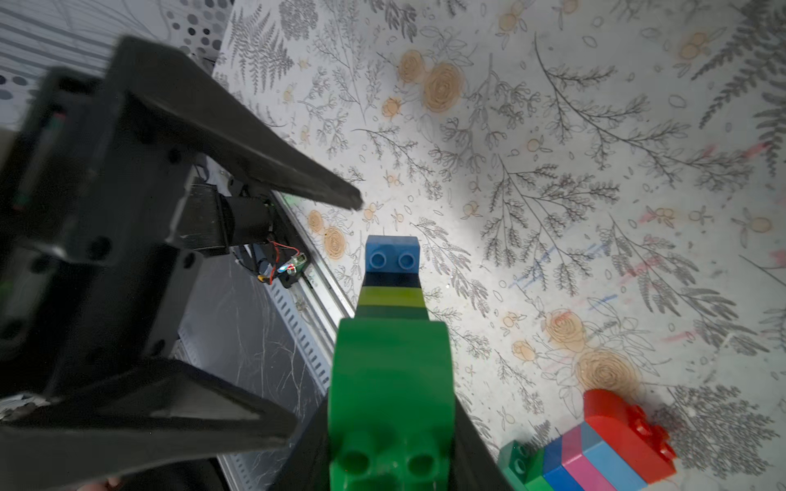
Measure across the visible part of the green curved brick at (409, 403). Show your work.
Actual size: about 3.2 cm
Opposite edges: (328, 403), (454, 403)
Apparent size = 454 - 328 = 126 px
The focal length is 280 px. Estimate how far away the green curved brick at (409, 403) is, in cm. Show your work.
Distance from the camera = focal length * actual size / apparent size = 280 * 3.2 / 126 = 7.1 cm
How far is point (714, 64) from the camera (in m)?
0.165
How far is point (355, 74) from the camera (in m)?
0.303
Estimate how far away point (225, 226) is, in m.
0.340
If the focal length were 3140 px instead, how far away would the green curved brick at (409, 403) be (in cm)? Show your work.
Distance from the camera = focal length * actual size / apparent size = 3140 * 3.2 / 126 = 79.7 cm
